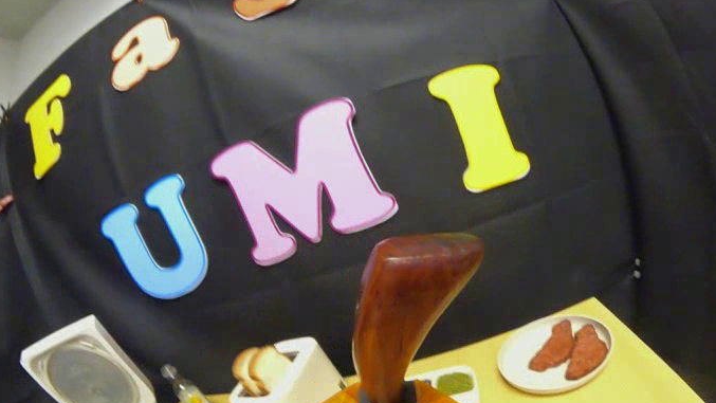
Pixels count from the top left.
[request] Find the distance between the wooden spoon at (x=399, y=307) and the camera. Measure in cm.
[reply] 9.4 cm.
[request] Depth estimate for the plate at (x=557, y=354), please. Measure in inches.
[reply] 16.6 in.
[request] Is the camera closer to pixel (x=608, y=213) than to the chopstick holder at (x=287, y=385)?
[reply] No.
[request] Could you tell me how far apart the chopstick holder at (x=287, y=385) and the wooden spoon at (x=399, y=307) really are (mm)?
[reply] 490 mm.
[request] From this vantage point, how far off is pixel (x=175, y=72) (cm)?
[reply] 74.3 cm.
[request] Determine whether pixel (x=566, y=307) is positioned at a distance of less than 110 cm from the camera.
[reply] Yes.
